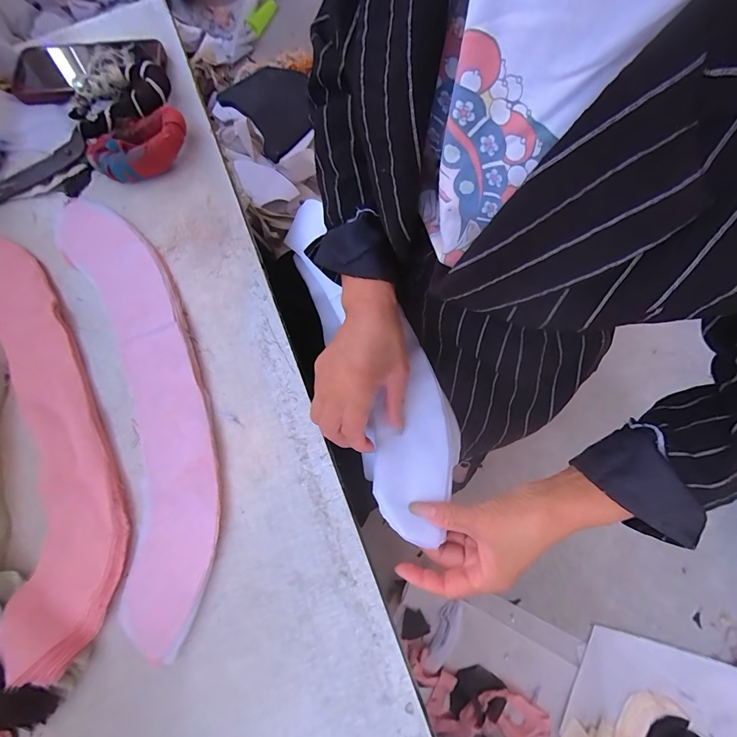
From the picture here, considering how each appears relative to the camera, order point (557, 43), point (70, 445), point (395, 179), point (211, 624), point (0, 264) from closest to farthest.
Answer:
1. point (557, 43)
2. point (395, 179)
3. point (211, 624)
4. point (70, 445)
5. point (0, 264)

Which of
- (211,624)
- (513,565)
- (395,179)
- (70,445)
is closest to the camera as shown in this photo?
(395,179)

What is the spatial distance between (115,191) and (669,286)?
0.517 metres

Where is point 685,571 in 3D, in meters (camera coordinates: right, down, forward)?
(0.567, 0.363, 0.664)

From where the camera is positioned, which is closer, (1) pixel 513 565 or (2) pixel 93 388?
(1) pixel 513 565

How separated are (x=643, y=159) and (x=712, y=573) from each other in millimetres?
848

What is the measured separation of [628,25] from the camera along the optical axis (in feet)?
0.441

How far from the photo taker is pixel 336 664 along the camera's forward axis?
29.4cm

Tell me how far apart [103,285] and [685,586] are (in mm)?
1004

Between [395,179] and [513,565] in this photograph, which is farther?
[513,565]

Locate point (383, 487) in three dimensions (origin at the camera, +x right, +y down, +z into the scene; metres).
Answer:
(0.013, 0.105, 0.326)

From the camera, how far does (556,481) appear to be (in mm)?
291

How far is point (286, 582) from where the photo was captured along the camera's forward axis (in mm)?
310

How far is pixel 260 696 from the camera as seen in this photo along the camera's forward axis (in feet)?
0.955

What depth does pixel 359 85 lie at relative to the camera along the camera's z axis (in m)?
0.226

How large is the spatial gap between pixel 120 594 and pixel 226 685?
114 mm

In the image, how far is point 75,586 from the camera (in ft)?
1.001

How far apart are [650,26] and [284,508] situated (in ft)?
1.161

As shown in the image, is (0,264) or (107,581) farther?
(0,264)

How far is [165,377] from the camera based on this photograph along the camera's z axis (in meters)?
0.347

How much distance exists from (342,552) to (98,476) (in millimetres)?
225

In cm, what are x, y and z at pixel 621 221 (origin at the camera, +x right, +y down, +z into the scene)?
(11.8, -6.9, 17.4)

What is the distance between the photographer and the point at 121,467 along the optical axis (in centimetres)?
33.5
